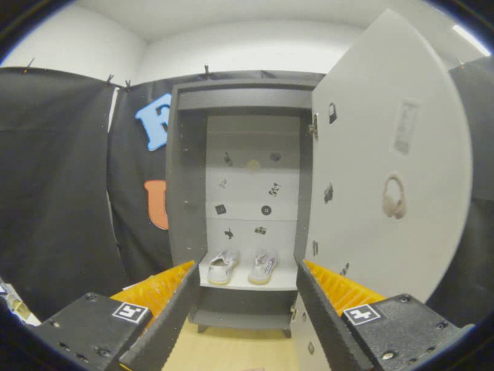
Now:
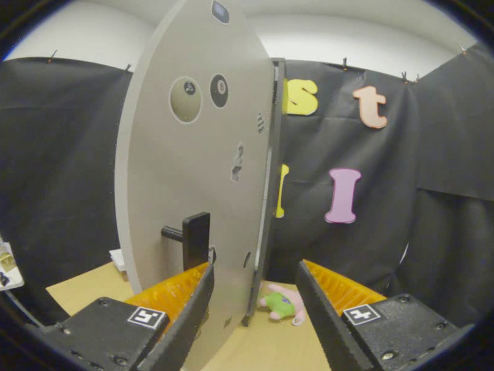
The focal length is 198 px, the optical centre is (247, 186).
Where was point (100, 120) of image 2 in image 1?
[83, 142]
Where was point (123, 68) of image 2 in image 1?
[104, 80]
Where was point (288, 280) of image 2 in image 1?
hidden
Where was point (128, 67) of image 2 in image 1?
[109, 78]
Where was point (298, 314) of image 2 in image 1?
hidden
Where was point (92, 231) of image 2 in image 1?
[90, 267]
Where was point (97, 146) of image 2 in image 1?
[82, 171]
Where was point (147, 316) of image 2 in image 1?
on the gripper
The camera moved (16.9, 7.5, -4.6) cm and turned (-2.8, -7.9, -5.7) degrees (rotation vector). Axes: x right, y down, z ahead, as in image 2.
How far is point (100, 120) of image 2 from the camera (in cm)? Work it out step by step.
Same point in image 1: (83, 142)
Lens distortion: too large to triangulate
Depth by eye ≈ 92.5 cm
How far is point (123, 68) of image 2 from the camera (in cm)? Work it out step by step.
Same point in image 1: (104, 80)
Lens distortion: too large to triangulate
Depth by eye ≈ 93.9 cm
